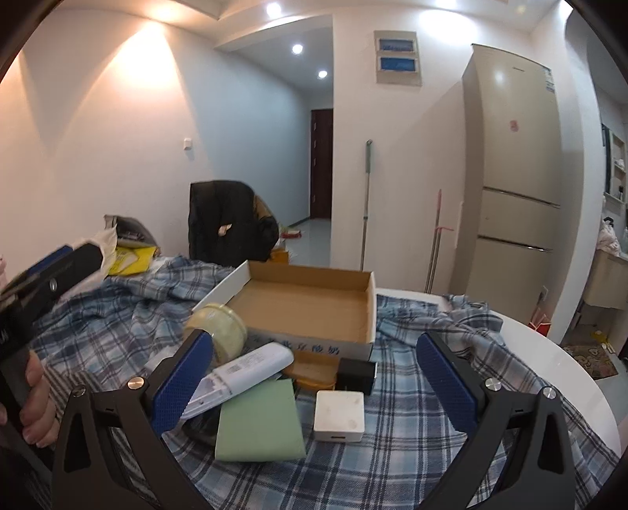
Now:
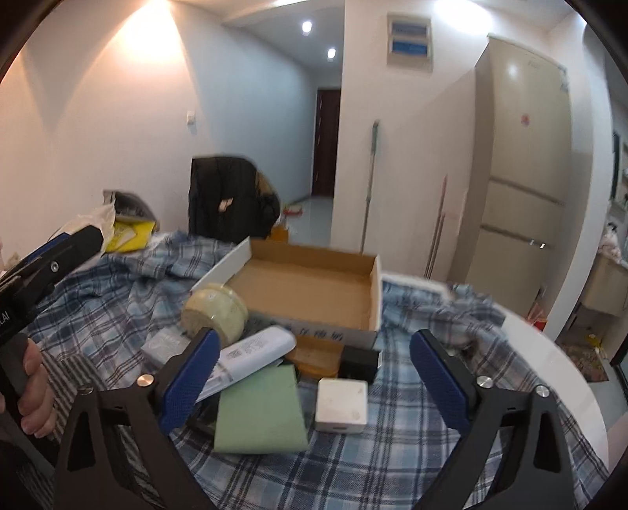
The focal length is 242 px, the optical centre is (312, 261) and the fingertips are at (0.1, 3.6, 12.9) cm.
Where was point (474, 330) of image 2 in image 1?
[470, 336]
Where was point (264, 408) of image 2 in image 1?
[263, 419]
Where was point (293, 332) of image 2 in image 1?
[290, 348]
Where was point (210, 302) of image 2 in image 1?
[210, 321]
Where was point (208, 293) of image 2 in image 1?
[207, 312]
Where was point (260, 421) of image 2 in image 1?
[259, 431]
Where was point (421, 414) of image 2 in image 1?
[420, 421]
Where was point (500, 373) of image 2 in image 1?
[499, 376]
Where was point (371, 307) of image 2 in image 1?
[368, 321]
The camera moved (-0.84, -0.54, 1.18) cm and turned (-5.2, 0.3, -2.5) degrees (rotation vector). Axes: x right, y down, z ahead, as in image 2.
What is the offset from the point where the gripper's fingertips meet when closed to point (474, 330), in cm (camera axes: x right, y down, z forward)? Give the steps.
Same point in image 1: (470, 336)
Lens distortion: too large to triangulate
Depth: about 23.7 cm
Right of the camera: about 19.6 cm
Down from the camera: about 8.3 cm
Offset = (right, down, depth) - fingertips = (19.6, 8.3, 23.7) - (0.1, 3.6, 12.9) = (19.5, 4.7, 10.8) cm
Would closing now pinch that exact spot? no
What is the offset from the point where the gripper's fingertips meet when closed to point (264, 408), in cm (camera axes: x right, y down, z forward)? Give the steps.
Same point in image 1: (263, 419)
Lens distortion: too large to triangulate
Depth: about 17.2 cm
Right of the camera: about -4.0 cm
Down from the camera: about 12.2 cm
Offset = (right, down, depth) - fingertips = (-4.0, 12.2, 17.2) - (0.1, 3.6, 12.9) = (-4.1, 8.6, 4.3) cm
Would closing now pinch that exact spot? no
